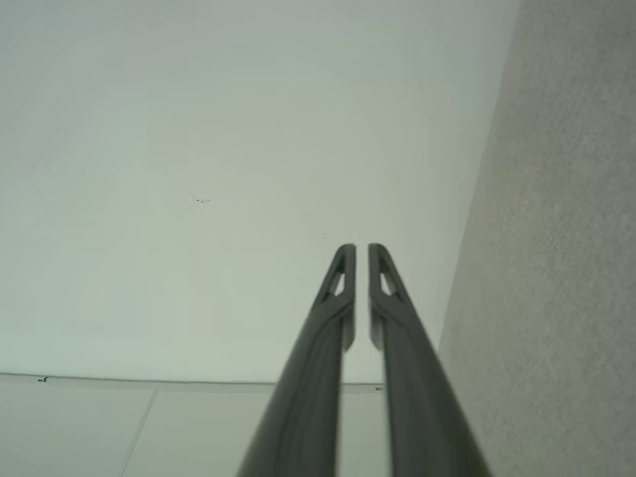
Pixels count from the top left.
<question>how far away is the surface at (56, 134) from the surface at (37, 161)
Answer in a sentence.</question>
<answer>That's roughly 2.7 in.</answer>
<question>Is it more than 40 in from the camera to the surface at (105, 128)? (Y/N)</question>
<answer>N.</answer>
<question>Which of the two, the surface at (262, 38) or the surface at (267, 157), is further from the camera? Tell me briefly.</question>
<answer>Farther: the surface at (267, 157)</answer>
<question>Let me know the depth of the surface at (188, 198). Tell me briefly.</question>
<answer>Maybe 22.7 in.</answer>
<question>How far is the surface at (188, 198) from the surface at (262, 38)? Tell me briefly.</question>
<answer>Straight line: 11.1 in.</answer>
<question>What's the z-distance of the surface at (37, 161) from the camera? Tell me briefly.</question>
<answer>22.5 in, roughly.</answer>
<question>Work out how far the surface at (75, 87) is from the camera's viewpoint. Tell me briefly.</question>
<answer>Looks like 19.9 in.</answer>
